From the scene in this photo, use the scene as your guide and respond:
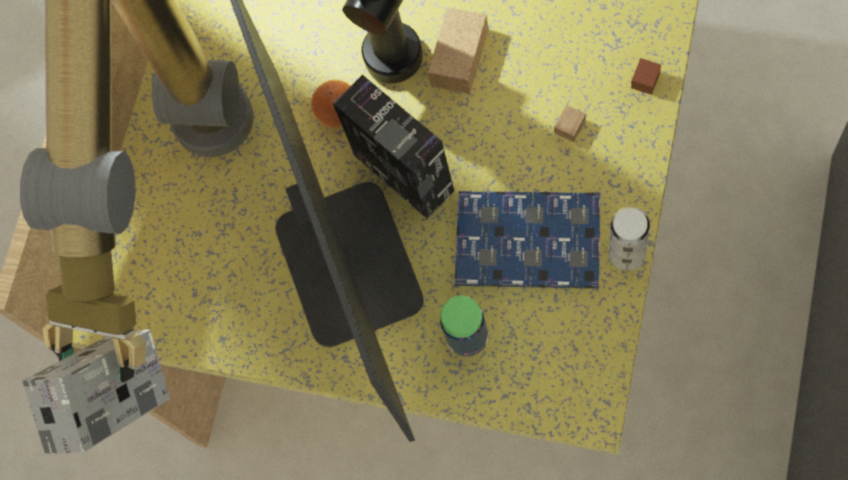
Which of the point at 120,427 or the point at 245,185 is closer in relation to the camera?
the point at 120,427

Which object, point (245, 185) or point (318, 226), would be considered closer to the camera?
point (318, 226)

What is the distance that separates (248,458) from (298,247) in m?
0.904

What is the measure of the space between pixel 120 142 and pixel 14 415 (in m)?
1.008

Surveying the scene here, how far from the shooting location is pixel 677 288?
9.240 ft

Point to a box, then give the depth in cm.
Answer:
(458, 50), 205.8 cm

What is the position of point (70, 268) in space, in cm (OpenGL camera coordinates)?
(-41.4, -3.3, -161.0)

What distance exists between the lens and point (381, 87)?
2.106 m

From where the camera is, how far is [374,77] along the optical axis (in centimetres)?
210.4

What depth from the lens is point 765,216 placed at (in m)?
2.845

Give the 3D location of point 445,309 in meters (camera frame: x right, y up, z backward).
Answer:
(0.029, -0.094, -1.860)

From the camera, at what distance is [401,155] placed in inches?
73.05

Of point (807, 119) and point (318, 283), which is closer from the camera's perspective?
point (318, 283)

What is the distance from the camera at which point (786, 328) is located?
2.765 meters

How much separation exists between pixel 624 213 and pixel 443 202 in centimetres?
29.9

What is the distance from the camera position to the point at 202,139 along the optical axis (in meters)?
2.072

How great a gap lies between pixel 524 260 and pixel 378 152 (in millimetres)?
265

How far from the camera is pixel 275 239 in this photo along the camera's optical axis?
204.5cm
